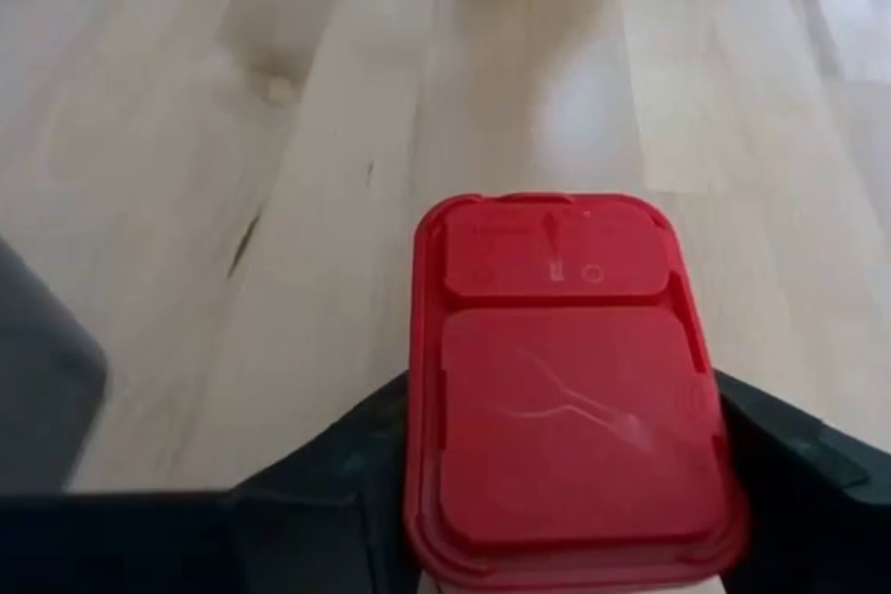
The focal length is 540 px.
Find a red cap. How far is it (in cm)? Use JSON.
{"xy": [451, 414], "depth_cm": 7.3}
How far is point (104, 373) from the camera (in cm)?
15.9
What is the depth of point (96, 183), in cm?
19.3
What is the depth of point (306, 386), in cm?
16.2
